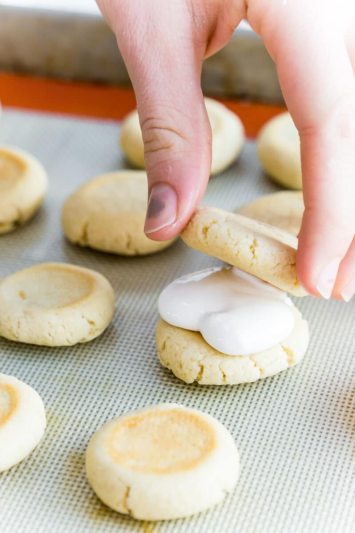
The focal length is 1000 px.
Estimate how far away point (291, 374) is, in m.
0.33
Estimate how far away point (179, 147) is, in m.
0.30
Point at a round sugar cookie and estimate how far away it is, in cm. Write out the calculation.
Pixel: (162, 462)
Edges: (86, 466), (238, 459)
Size in the image = √((238 - 86)² + (466 - 459)²) = 152 px
Real size ≈ 4.3 cm
Depth = focal length × real size / size in the image = 1000 × 4.3 / 152 = 28.3 cm
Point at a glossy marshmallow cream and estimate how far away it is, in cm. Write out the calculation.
Pixel: (229, 310)
Edges: (160, 294), (293, 324)
Size in the image = √((293 - 160)² + (324 - 294)²) = 136 px
Real size ≈ 4.4 cm
Depth = focal length × real size / size in the image = 1000 × 4.4 / 136 = 32.4 cm
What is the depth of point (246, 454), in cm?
29.7
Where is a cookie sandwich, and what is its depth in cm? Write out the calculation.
Pixel: (232, 304)
Edges: (215, 383), (251, 219)
Size in the image = √((251 - 215)² + (383 - 219)²) = 168 px
Real size ≈ 5.3 cm
Depth = focal length × real size / size in the image = 1000 × 5.3 / 168 = 31.5 cm
